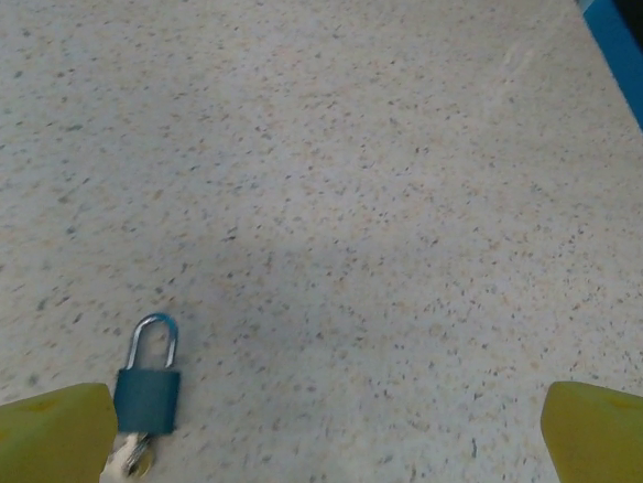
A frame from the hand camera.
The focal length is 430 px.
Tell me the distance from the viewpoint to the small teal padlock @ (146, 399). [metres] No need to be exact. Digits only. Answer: 0.17
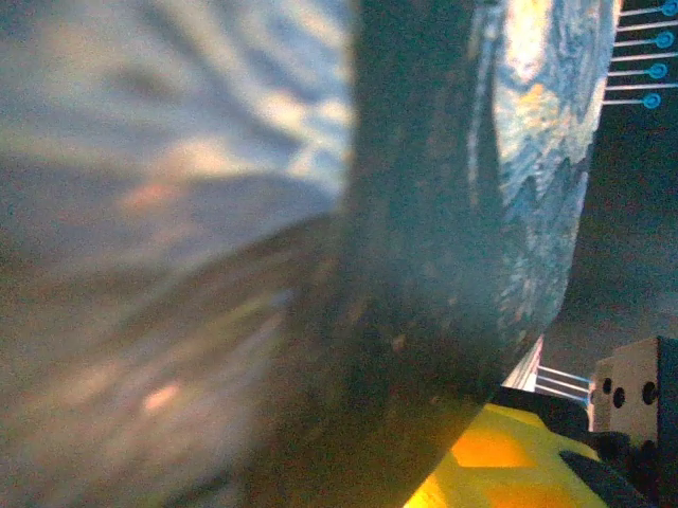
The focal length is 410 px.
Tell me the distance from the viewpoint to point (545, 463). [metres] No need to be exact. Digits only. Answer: 0.06
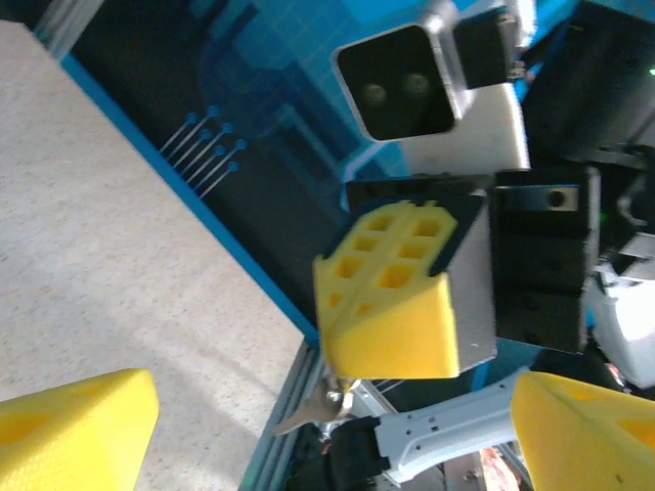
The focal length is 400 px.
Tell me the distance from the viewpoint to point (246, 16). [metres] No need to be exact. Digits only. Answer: 0.63
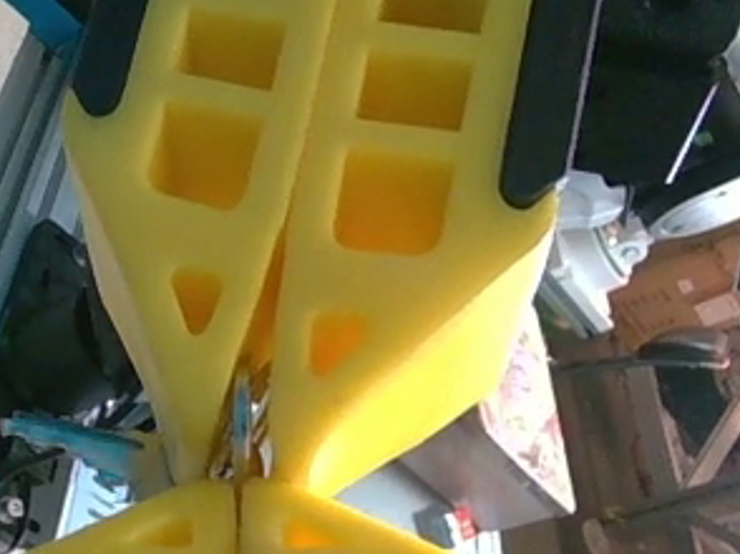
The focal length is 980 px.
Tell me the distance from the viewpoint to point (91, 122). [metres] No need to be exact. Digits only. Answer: 0.10
